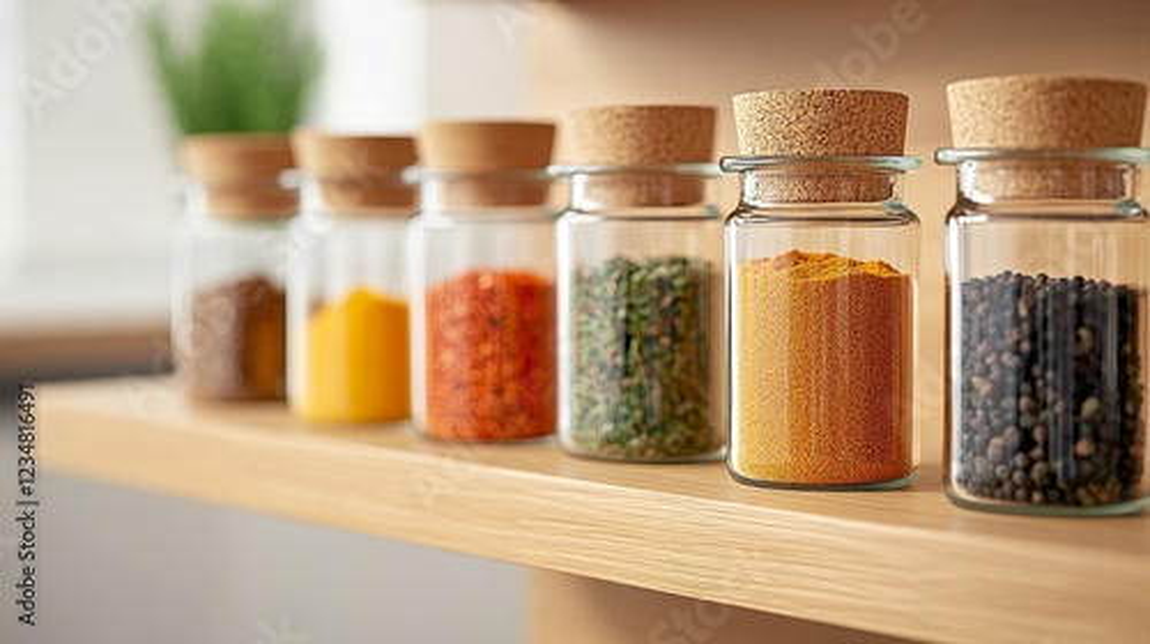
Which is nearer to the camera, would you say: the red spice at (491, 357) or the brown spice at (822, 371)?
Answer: I'd say the brown spice.
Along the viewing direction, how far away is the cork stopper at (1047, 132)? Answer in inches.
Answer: Close to 24.2 in.
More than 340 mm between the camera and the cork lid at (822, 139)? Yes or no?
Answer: yes
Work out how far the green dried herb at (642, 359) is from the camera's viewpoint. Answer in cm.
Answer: Close to 70.7 cm.
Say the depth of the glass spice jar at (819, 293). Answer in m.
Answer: 0.652 m from the camera.
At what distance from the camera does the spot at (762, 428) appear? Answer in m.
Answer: About 0.662 m.
